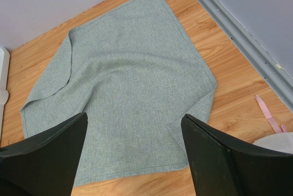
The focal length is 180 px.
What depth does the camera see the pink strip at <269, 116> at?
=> 29.8 cm
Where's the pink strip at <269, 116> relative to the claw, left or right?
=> right
